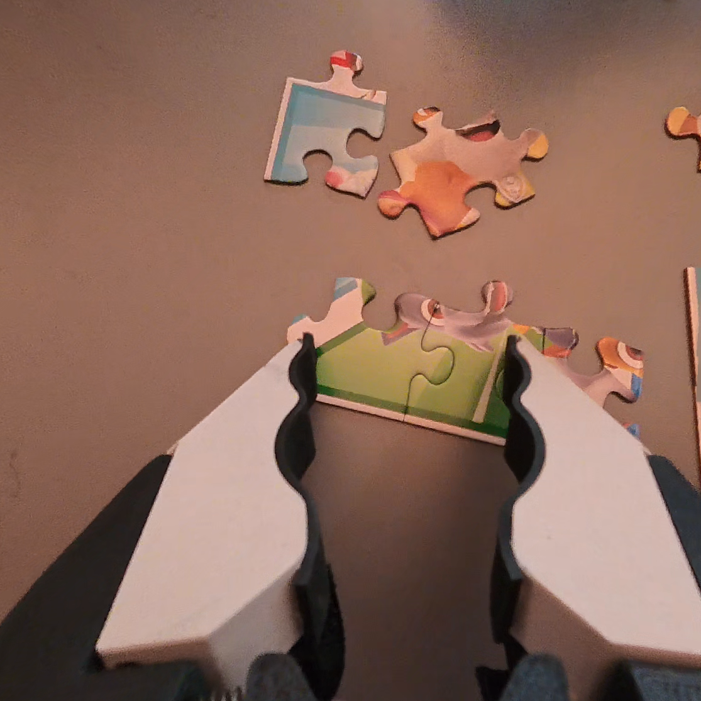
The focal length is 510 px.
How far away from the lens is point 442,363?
153 millimetres

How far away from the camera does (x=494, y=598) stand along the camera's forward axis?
3.07 inches

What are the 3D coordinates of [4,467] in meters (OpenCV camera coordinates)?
(-0.097, 0.035, 0.156)

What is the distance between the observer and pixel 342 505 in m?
0.145

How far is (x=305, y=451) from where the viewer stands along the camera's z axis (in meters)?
0.109

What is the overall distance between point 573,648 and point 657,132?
0.172 m

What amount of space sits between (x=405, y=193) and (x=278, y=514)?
0.119m

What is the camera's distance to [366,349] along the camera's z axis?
0.156 meters

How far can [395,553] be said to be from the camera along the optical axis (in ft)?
0.460

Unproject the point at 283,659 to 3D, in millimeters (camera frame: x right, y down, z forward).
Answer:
(-7, 37, 58)

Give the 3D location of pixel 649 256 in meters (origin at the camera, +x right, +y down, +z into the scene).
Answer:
(0.098, -0.030, 0.156)

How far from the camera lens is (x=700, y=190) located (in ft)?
0.524

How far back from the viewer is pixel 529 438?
9.4 cm

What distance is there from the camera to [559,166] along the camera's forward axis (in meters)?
0.166
